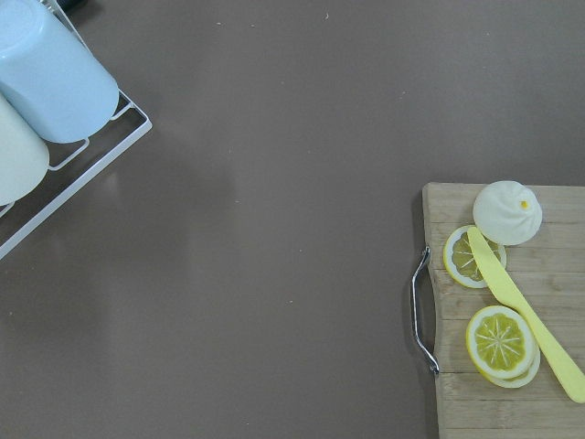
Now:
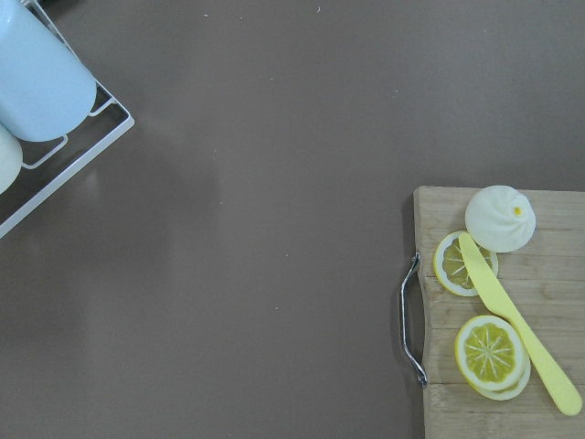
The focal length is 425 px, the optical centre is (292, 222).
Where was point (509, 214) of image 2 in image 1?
[516, 208]
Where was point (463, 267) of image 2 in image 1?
[472, 260]
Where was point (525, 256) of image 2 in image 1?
[532, 249]
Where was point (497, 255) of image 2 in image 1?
[505, 248]
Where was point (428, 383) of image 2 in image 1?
[440, 372]
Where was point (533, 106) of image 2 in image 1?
[536, 104]
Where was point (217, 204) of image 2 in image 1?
[232, 202]
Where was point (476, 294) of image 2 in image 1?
[485, 286]
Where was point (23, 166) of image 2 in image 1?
[48, 168]
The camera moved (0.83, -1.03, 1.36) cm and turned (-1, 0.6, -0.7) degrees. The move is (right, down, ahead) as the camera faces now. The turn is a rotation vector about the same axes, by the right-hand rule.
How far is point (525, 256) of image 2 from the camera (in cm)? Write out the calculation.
In image 1: (532, 249)
Lens distortion: small
Corrected for the turn = (532, 249) rotated by (1, -0.6, 0.7) degrees = (526, 244)
Shift in y = 244 − 256 = -12 px
Pixels from centre = 244 − 222 = 22 px
Depth = (focal length × move down − pixels from centre × move ahead) / shift = (425 × (-1.03) − 22 × 1.36) / (-12) = (-437.75 − 29.92) / (-12) = -467.67 / (-12) = 39.0 cm
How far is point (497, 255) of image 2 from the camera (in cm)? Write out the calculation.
In image 1: (505, 248)
Lens distortion: small
Corrected for the turn = (505, 248) rotated by (1, -0.6, 0.7) degrees = (499, 243)
Shift in y = 243 − 255 = -12 px
Pixels from centre = 243 − 222 = 21 px
Depth = (focal length × move down − pixels from centre × move ahead) / shift = (425 × (-1.03) − 21 × 1.36) / (-12) = (-437.75 − 28.56) / (-12) = -466.31 / (-12) = 38.9 cm
